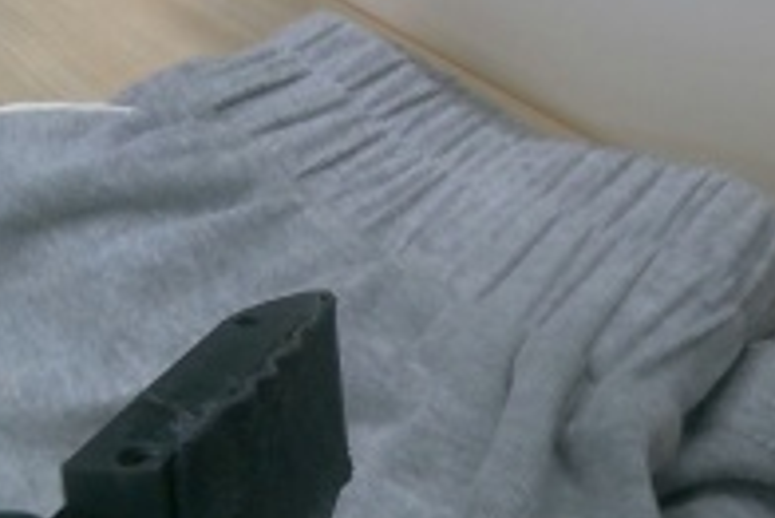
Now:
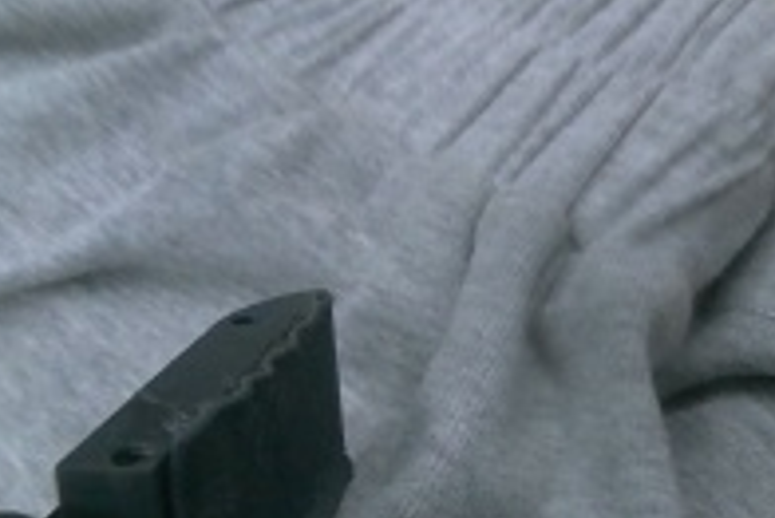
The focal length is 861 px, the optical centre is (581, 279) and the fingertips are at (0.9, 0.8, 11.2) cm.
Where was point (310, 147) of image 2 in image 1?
[375, 292]
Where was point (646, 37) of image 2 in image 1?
[644, 210]
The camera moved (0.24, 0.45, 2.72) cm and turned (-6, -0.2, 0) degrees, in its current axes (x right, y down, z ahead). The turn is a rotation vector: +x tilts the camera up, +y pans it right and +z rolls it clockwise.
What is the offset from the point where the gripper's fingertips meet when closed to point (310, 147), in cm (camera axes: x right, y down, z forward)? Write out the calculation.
Same point in image 1: (375, 292)
Lens distortion: small
With the camera's turn undone = (375, 292) rotated by (6, 0.2, 0) degrees = (377, 202)
Parallax in x = 377 - 310 = 67 px
Pixels from centre = 377 - 581 = -204 px
Depth = (focal length * move right - pixels from centre * move ahead) / parallax = (861 * 0.24 - (-204) * 2.72) / 67 = (206.64 - (-554.88)) / 67 = 761.52 / 67 = 11.4 cm
Right of the camera = (x - centre x) * depth / focal length = (310 - 581) * 11.4 / 861 = -3.6 cm
Down from the camera = (y - centre y) * depth / focal length = (147 - 279) * 11.4 / 861 = -1.7 cm
Offset = (right, down, depth) - fingertips = (-3.6, -1.7, 11.4) - (0.9, 0.8, 11.2) = (-4.5, -2.5, 0.2) cm
Is that point where the fingertips would close? no
